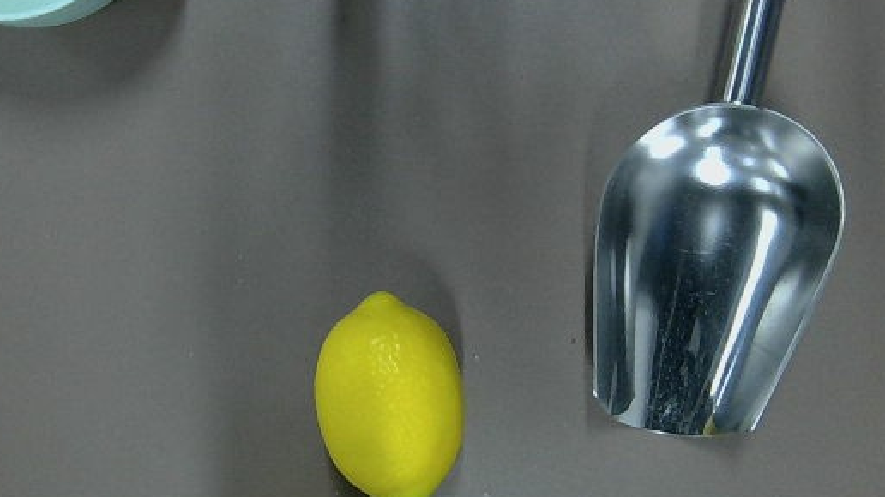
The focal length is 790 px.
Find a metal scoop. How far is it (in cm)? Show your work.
Pixel: (719, 235)
Edges: (658, 125), (842, 210)
Span in the image = √((842 − 658)² + (210 − 125)²) = 203 px
Physical span ≈ 8.1 cm
Distance from the camera = focal length × physical span / span in the image = 790 × 8.1 / 203 = 31.5 cm
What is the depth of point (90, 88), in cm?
40.9
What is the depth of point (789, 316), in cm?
33.5
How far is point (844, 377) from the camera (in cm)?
35.9
